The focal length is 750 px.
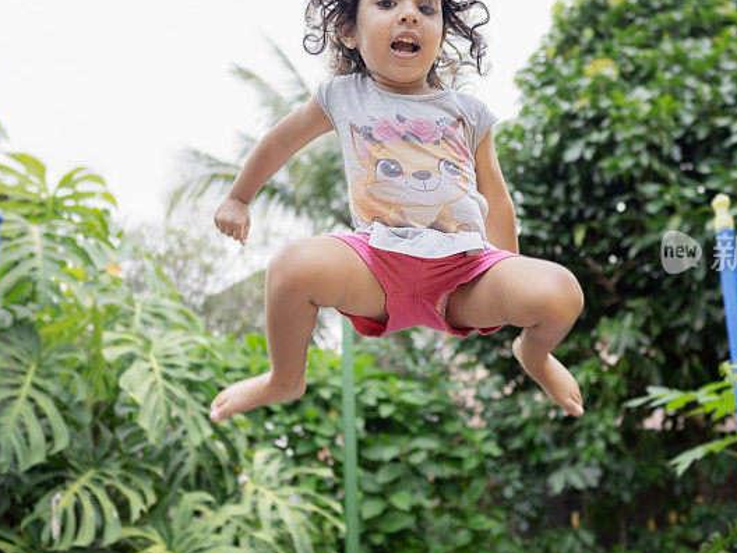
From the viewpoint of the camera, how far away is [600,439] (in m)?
3.49

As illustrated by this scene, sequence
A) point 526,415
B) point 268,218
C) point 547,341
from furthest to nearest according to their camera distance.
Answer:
point 268,218
point 526,415
point 547,341

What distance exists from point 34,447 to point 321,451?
5.80 ft

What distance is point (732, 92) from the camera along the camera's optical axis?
129 inches

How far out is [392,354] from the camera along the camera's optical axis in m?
4.42

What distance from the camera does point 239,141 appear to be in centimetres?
585

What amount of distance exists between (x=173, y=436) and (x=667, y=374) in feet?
7.83

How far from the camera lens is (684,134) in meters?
3.40

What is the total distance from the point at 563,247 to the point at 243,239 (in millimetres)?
2915

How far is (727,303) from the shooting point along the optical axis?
92.1 inches

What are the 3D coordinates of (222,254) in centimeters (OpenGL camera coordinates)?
(-154, 23, -805)

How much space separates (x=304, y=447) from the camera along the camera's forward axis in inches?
139

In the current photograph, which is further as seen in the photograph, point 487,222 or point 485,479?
point 485,479

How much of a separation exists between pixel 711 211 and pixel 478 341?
139 cm

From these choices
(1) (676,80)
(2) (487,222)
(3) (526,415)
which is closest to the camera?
(2) (487,222)

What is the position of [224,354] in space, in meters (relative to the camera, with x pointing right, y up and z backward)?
(-0.63, -0.34, -3.35)

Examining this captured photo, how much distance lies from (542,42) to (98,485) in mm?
3104

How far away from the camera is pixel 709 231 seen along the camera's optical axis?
3.16 metres

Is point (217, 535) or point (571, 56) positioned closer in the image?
point (217, 535)

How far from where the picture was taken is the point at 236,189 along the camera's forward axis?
1157 mm

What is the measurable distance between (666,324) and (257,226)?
3602mm

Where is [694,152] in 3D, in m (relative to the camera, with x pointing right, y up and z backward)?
(1.53, 0.58, -3.43)

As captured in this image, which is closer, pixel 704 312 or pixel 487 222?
pixel 487 222
